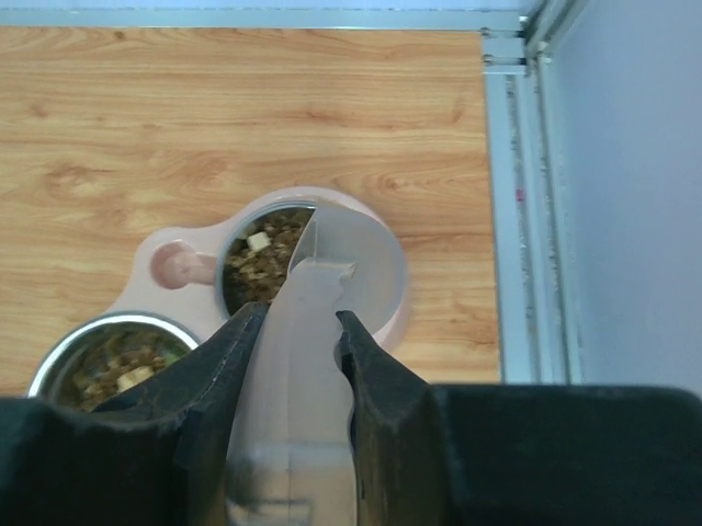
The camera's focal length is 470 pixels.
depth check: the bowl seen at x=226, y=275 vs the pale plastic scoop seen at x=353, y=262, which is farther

the bowl

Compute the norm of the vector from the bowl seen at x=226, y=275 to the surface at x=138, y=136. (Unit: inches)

6.7 inches

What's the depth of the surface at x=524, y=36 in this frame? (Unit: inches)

17.9 inches

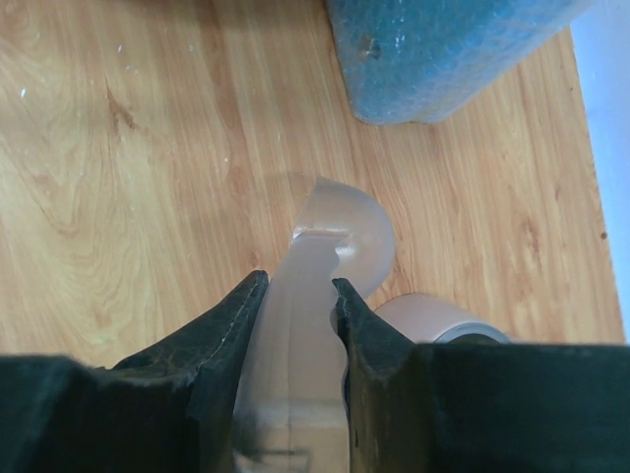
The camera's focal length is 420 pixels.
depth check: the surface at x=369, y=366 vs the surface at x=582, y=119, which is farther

the surface at x=582, y=119

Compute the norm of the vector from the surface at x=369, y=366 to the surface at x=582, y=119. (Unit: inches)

21.0 inches

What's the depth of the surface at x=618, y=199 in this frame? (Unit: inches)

19.7 inches

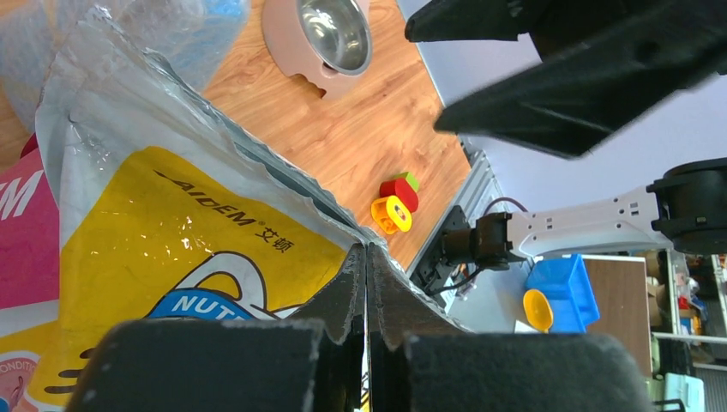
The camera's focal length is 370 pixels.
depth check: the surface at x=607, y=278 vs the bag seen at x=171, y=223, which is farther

the surface at x=607, y=278

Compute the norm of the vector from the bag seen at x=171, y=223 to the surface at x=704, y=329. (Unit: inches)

194.0 inches

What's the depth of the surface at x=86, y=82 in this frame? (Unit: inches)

4.8 inches

